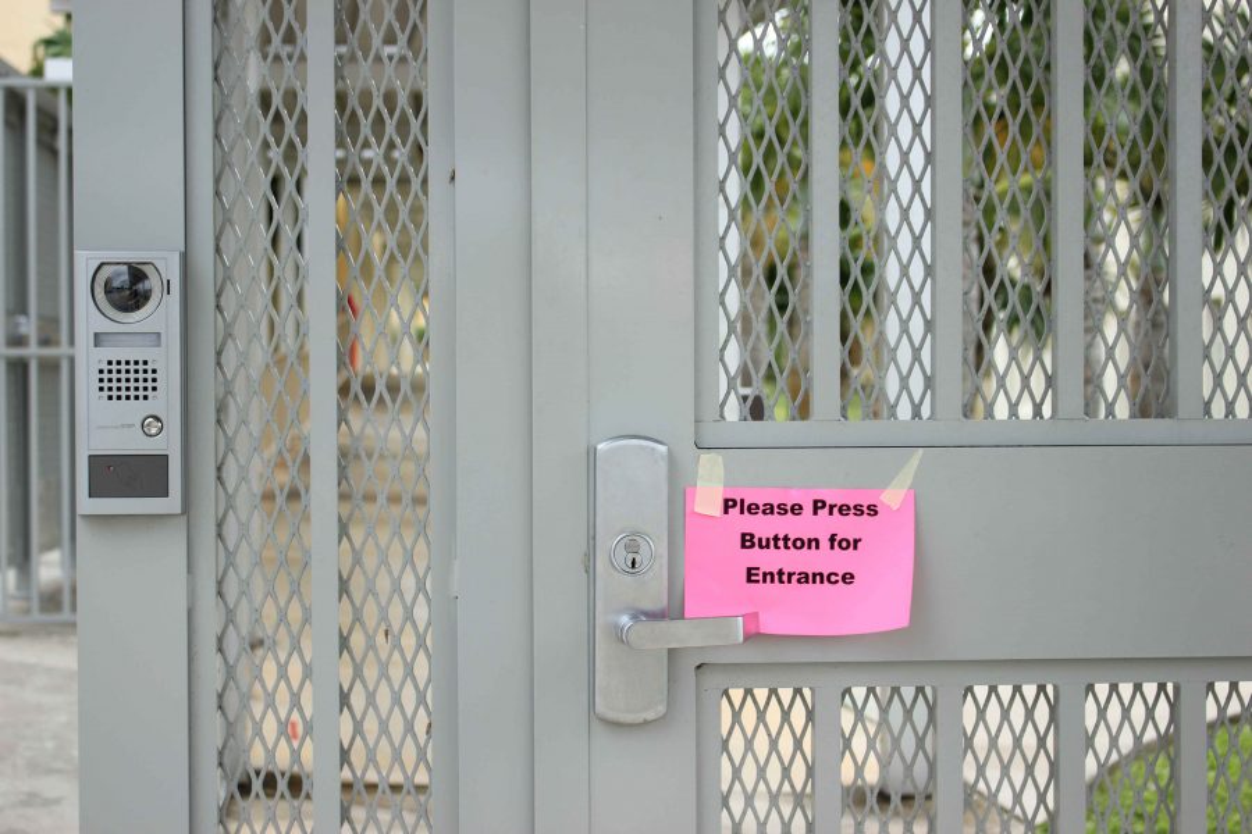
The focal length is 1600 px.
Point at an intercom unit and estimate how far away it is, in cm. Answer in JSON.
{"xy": [128, 382], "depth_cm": 148.8}
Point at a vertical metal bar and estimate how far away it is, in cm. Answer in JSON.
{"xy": [34, 363], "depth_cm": 434.8}
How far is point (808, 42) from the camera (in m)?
1.553
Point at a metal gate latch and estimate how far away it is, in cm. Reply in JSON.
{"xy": [639, 587], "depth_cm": 149.2}
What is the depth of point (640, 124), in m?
1.512
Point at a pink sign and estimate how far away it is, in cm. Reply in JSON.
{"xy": [801, 559], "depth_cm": 151.5}
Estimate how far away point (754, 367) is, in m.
1.537
